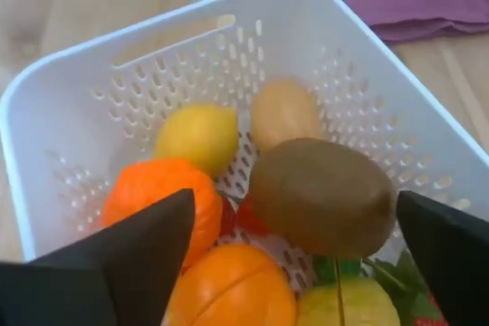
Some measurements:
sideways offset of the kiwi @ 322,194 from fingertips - right: 1.3 cm
